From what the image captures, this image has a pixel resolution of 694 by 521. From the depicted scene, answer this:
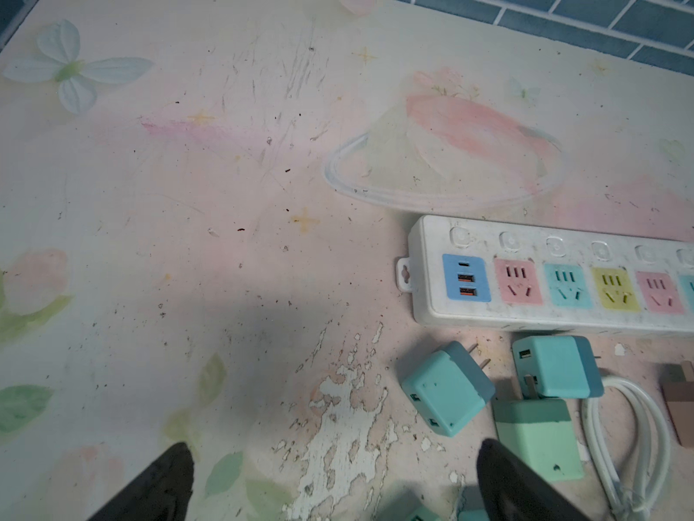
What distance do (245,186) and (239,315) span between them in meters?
0.110

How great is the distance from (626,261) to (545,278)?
0.086 meters

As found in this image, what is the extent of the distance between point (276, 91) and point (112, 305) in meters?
0.243

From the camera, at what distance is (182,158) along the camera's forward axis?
0.260 metres

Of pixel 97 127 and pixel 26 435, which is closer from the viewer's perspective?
pixel 26 435

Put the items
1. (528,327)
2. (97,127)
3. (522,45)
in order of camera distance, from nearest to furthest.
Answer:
1. (528,327)
2. (97,127)
3. (522,45)

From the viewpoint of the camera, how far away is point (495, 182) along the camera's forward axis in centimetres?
31.6

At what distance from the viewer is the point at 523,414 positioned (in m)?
0.192

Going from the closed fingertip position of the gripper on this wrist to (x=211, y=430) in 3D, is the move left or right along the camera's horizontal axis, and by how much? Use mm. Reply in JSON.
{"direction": "left", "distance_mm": 83}

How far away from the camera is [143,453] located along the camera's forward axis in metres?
0.166

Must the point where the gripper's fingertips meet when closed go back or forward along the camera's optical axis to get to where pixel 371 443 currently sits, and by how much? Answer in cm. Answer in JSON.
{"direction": "forward", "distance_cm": 10.2}

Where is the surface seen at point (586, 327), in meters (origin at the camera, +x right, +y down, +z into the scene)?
(0.179, 0.048, 0.226)

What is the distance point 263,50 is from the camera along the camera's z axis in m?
0.336

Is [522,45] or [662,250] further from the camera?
[522,45]

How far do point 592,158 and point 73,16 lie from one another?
1.898 ft

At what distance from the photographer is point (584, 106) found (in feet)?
1.309

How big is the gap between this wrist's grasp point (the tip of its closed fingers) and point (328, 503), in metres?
0.119

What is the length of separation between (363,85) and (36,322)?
35.2 cm

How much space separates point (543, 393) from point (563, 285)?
0.268ft

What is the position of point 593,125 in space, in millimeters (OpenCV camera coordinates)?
(300, -152, 387)

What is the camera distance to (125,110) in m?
0.270

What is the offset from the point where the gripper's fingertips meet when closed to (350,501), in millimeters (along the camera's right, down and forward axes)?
(8, 85, 86)

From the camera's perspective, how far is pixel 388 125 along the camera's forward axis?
32.2cm

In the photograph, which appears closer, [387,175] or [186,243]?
[186,243]

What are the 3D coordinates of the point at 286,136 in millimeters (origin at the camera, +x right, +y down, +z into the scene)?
(-61, -111, 291)

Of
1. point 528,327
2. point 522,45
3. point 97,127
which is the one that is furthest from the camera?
point 522,45

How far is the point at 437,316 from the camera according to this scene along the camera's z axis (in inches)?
8.10
